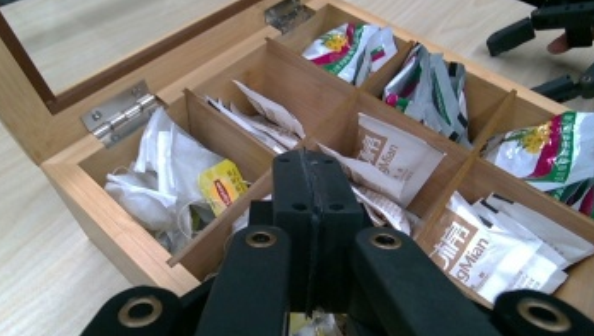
Given 400mm, is point x=419, y=154 nearer the camera than that?
Yes

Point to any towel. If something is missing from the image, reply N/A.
N/A

How much distance lies between point x=176, y=63 and the tea bag near x=222, y=185, point to point? If something is missing from the image, reply N/A.
~77mm

How much distance separates the camera from point x=413, y=111?
Depth: 213mm.

Estimate the distance between the camera and the can near x=256, y=315. If something is missing from the image, reply N/A.
N/A

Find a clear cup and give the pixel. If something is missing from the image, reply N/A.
N/A

